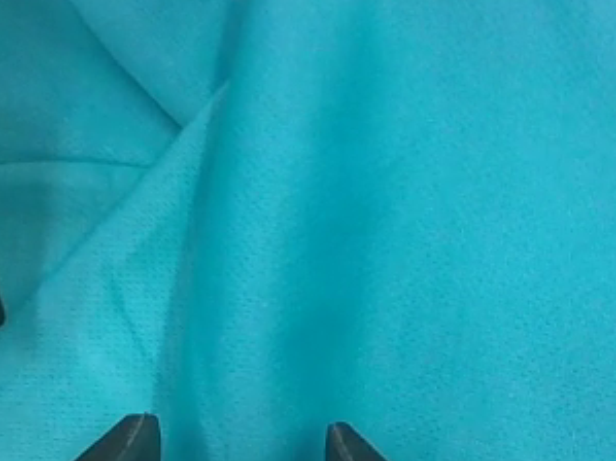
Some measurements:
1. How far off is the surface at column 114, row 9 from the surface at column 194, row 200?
The estimated distance from the surface at column 114, row 9 to the surface at column 194, row 200 is 4.8cm.
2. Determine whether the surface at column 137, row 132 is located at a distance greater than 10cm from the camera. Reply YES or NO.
YES
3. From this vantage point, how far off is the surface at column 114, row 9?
The depth of the surface at column 114, row 9 is 18.0cm.
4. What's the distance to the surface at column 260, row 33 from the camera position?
The range from the camera to the surface at column 260, row 33 is 16.6cm.
